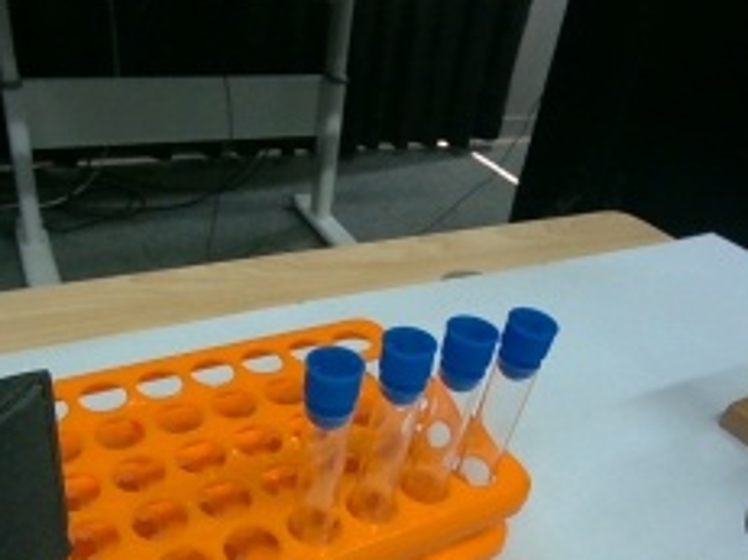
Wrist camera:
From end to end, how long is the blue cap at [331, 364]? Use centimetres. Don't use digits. Two centimetres.
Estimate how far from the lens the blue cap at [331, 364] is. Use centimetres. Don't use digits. Nineteen centimetres.
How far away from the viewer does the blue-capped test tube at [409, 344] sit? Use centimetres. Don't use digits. Twenty centimetres.
